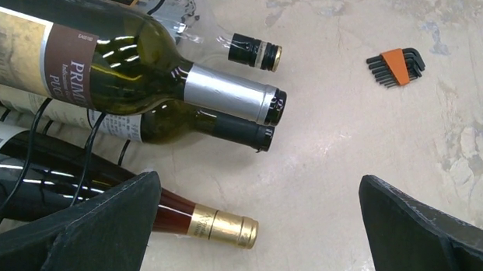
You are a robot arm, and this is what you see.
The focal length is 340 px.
**Question:** If the green wine bottle seen at (136, 72) tows the gold-capped bottle seen at (222, 226) behind it, which way is the pair heading in the image, left or right?
**Answer:** left

**Question:** If the gold-capped bottle seen at (222, 226) shifted slightly right in the frame, would the horizontal distance between the gold-capped bottle seen at (222, 226) and the green wine bottle seen at (136, 72) shrink?
**Answer:** no

